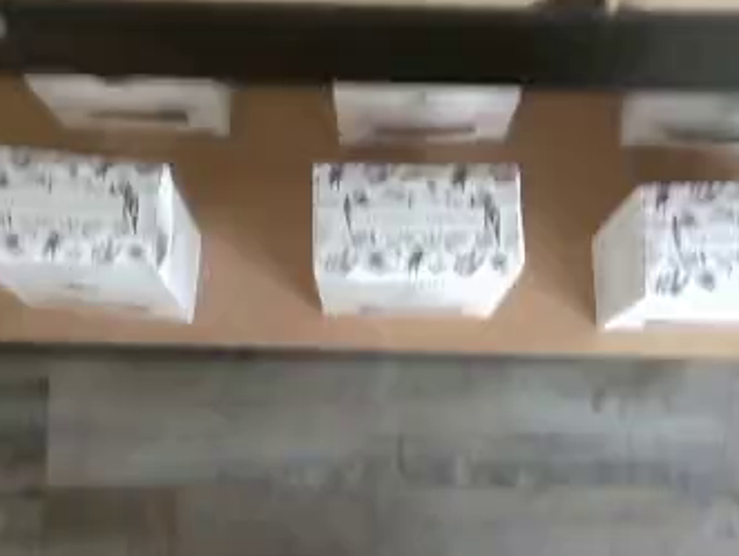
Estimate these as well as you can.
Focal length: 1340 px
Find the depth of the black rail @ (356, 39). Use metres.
around 0.341 metres
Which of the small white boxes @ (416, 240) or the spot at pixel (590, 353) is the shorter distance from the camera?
the small white boxes @ (416, 240)
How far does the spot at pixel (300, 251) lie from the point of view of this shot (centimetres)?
around 97.1 centimetres
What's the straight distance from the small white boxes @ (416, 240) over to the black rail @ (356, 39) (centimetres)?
around 44.3 centimetres
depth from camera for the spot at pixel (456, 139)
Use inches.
around 38.5 inches
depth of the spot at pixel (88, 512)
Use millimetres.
around 1008 millimetres
